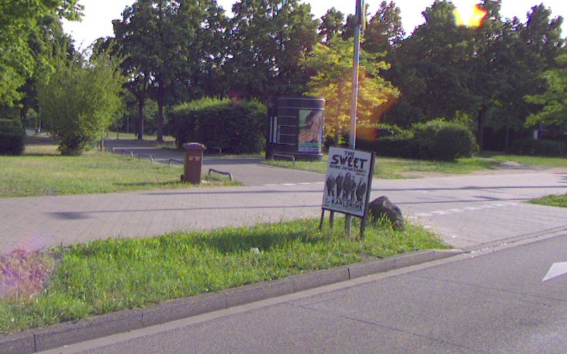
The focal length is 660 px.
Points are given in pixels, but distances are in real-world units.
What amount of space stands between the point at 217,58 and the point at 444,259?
4642 cm

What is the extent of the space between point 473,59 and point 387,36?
319 inches

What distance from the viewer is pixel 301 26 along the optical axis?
1984 inches

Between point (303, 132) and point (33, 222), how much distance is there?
20.4 metres

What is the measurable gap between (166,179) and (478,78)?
47324 millimetres

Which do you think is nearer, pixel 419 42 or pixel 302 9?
pixel 302 9

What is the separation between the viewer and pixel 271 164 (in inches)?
969

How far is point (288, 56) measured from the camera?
50782 mm

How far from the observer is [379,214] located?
1090 cm

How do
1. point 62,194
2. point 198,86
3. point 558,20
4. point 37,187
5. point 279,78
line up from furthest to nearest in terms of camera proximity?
point 558,20 → point 279,78 → point 198,86 → point 37,187 → point 62,194

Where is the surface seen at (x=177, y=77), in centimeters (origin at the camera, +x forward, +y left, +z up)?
(4826, 775, 707)

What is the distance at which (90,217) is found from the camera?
9.04m

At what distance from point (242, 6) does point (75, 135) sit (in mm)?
31237

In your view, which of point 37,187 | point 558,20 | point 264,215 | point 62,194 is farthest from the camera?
point 558,20

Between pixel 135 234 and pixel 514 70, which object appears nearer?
pixel 135 234

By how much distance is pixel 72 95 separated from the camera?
2697cm

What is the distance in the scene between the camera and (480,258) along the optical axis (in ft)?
30.2

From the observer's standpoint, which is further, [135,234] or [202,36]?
[202,36]

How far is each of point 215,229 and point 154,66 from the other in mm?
37046

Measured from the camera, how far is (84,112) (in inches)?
1053

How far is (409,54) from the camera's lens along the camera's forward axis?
184ft

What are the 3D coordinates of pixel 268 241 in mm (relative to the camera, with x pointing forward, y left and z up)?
(8376, 208, -764)

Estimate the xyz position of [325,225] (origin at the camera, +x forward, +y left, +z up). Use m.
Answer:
(9.64, -0.55, -0.65)
